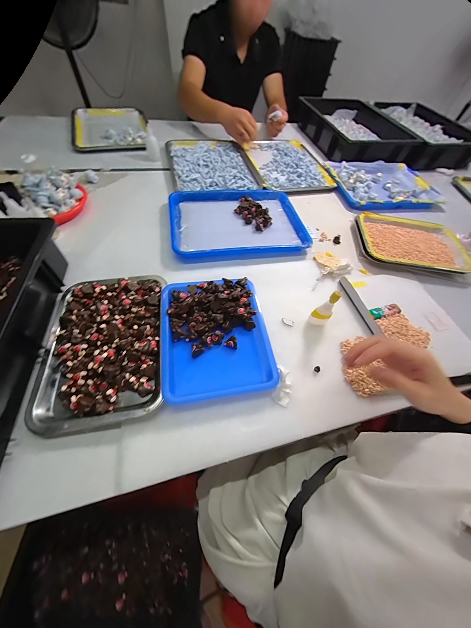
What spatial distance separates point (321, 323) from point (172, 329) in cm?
27.9

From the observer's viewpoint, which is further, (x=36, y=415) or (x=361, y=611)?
(x=36, y=415)

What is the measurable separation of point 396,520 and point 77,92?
222.0 centimetres

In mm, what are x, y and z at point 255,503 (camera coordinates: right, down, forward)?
(30, 288, 328)

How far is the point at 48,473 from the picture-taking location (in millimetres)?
277

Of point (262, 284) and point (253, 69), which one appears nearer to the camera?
point (262, 284)

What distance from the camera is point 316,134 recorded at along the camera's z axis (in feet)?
2.88

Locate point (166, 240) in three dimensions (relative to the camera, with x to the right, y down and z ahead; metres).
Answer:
(-0.158, -0.168, 0.491)

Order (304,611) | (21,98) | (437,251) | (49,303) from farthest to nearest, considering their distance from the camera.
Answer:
1. (21,98)
2. (437,251)
3. (49,303)
4. (304,611)

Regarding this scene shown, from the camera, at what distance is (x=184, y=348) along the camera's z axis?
1.192 feet

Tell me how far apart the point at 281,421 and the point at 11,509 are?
346 millimetres

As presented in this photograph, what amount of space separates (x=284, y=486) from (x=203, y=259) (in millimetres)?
436

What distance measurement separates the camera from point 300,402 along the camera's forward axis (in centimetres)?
33.4

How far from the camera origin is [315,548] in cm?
19.6

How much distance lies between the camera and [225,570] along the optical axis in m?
0.30

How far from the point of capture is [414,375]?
0.785 feet

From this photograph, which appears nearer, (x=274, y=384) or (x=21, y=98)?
(x=274, y=384)

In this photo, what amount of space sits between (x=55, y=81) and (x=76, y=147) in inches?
47.00

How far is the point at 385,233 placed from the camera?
0.57 meters

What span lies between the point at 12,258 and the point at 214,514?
0.58 meters

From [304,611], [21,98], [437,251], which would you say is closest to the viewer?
[304,611]

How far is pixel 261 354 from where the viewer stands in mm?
367

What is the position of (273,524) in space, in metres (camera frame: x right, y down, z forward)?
(0.053, 0.296, 0.303)
